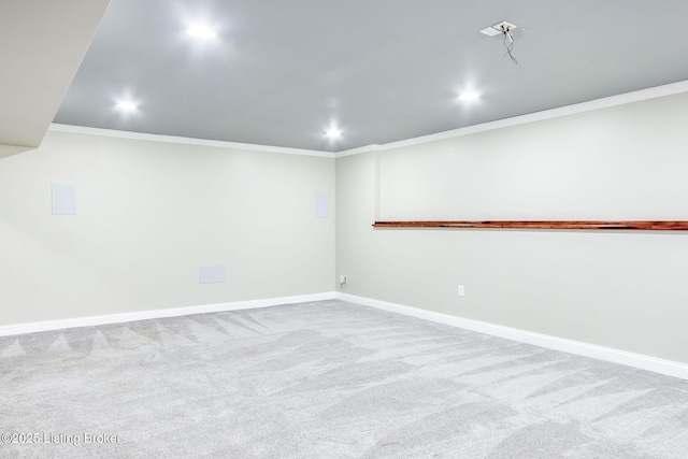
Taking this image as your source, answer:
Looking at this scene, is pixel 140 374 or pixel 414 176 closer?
pixel 140 374

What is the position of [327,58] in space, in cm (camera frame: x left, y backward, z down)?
(11, -304, -116)

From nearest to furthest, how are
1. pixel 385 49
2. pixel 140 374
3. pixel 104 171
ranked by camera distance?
pixel 385 49 < pixel 140 374 < pixel 104 171

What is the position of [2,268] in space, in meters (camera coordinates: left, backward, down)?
(3.68, -4.82, 0.42)

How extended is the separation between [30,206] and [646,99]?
6.19 meters

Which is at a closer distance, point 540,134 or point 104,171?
point 540,134

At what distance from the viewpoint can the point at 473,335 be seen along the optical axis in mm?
4805

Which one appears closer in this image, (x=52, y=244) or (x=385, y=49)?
(x=385, y=49)

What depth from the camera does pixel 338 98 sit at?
4.04 m

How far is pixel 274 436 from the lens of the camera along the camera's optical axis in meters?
2.52

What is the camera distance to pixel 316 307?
637 centimetres

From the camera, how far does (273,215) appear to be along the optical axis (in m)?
6.62

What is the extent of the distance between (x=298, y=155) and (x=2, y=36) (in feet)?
16.3

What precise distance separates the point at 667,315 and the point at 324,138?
414 centimetres

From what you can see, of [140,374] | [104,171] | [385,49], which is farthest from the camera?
[104,171]

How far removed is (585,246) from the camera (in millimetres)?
4129

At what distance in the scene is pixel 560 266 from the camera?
4312mm

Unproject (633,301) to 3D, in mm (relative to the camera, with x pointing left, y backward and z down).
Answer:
(-2470, -3812, 614)

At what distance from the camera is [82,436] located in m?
2.54

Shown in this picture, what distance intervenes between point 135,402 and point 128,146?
3.59 metres

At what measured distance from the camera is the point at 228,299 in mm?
6238

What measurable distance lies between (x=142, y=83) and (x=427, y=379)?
3.24m

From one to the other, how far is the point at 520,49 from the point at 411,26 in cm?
84
